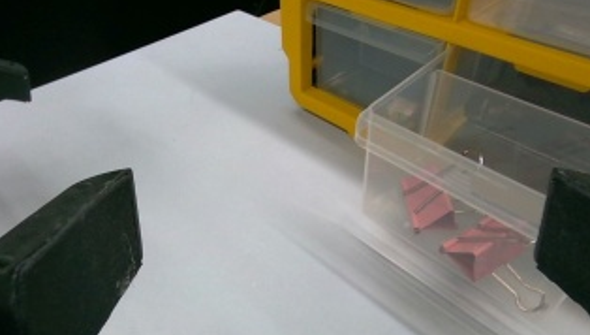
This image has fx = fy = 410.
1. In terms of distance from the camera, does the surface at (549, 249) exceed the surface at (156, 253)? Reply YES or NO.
NO
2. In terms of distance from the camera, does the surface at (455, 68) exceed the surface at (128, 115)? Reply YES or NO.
NO
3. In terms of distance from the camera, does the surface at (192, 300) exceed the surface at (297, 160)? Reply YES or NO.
NO
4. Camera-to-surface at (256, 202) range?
0.303 meters
